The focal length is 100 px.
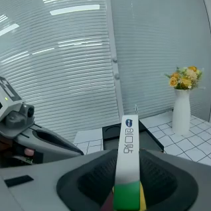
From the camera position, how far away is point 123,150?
0.343 feet

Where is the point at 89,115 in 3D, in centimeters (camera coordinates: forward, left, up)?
(69.2, 11.1, -7.0)

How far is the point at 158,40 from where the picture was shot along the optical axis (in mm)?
590

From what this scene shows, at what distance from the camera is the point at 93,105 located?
67.9 centimetres

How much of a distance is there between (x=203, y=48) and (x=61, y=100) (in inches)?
53.71

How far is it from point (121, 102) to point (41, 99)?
544 millimetres

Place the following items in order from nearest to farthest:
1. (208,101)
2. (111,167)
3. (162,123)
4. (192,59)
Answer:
1. (111,167)
2. (162,123)
3. (192,59)
4. (208,101)

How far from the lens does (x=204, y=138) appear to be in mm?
317

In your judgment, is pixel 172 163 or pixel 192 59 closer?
pixel 172 163

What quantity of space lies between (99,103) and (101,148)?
0.976ft

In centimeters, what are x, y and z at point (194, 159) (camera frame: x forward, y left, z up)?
(25.5, -31.9, -21.2)

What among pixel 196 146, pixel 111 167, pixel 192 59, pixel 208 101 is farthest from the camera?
pixel 208 101

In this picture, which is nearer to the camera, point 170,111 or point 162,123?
point 162,123

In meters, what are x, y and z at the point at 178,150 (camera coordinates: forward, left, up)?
(0.328, -0.297, -0.196)

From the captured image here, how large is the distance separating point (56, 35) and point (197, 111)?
1.41m

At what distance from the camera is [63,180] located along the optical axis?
0.05m

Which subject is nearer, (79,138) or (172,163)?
(172,163)

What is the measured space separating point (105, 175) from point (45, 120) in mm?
735

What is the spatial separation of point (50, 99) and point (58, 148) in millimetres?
602

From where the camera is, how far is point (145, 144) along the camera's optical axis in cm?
34.8

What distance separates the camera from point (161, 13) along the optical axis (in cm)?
53.0

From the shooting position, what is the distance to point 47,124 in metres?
0.69

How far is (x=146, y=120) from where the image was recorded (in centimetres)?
64.3
